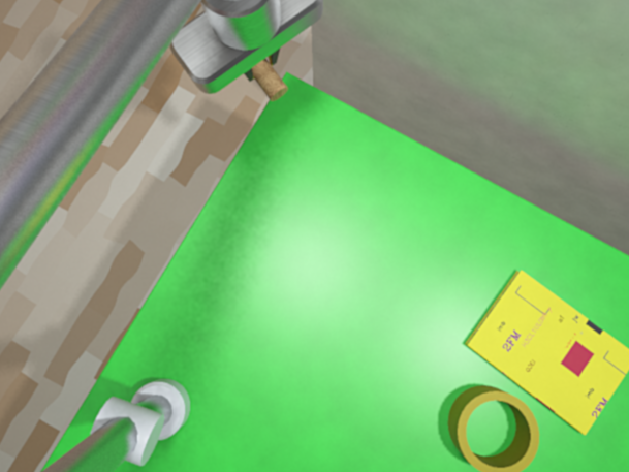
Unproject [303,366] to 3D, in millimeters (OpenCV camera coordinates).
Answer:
(-15, 169, 696)

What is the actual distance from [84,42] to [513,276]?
61.1 centimetres

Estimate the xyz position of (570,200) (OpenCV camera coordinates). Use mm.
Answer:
(420, -58, 869)

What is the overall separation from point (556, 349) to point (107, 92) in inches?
24.85

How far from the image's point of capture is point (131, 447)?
0.52m

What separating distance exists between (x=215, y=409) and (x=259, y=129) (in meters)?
0.38

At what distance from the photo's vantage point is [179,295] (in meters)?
0.71

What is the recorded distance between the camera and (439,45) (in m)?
0.65

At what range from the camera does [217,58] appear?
1.543ft

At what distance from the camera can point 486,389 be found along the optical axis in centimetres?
65.8

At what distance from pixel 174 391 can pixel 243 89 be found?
93.4 cm

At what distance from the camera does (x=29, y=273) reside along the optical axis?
133.4cm

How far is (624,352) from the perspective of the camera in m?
0.68

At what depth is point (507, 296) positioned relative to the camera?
0.69m

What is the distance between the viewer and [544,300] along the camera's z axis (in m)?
0.69

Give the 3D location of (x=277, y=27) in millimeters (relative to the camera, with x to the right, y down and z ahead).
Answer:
(-33, -186, 463)

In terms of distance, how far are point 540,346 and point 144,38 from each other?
24.06 inches
